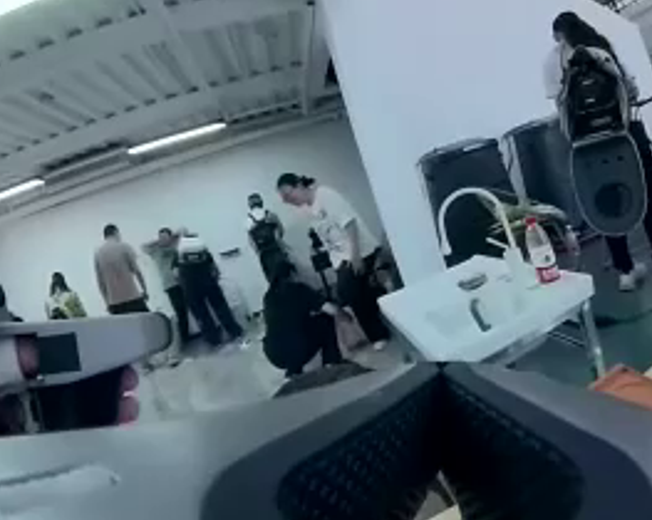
Question: Of the two, the surface at [202, 43] and the surface at [405, 238], which is closest to the camera?
Answer: surface at [405, 238]

Question: distance from the surface at [207, 1] to the surface at [216, 394]? (in feet) Round it. Digits only.
Answer: 10

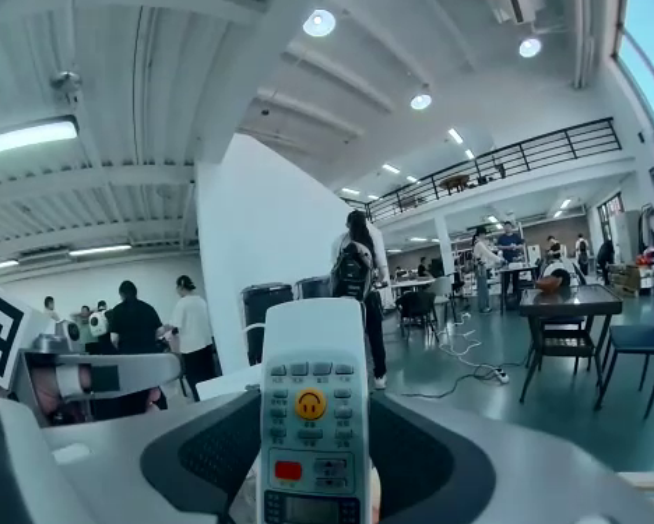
Question: Of the two, the remote control at [315, 422] and the surface at [295, 317], which is closest to the camera?
Answer: remote control at [315, 422]

Question: distance from the surface at [505, 289] to the remote control at [315, 422]? (in feet) Round it. Digits only.
Answer: 15

